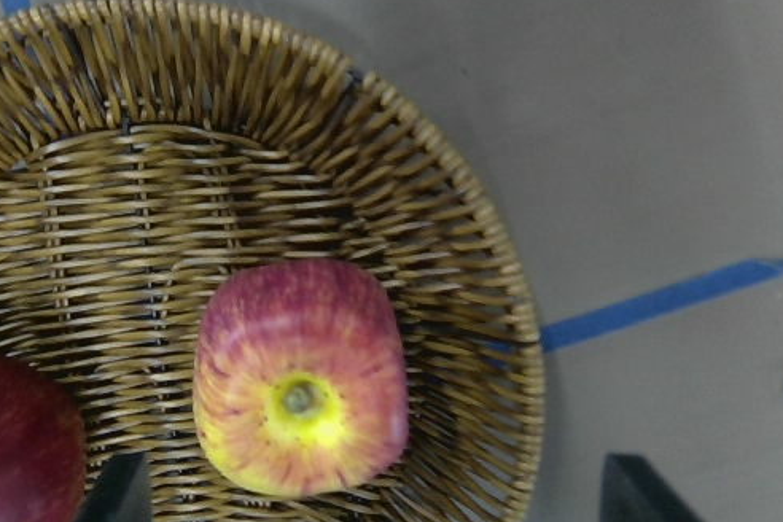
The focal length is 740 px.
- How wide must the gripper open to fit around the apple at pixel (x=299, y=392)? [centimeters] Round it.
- 6 centimeters, roughly.
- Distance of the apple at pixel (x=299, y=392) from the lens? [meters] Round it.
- About 0.22 meters from the camera.
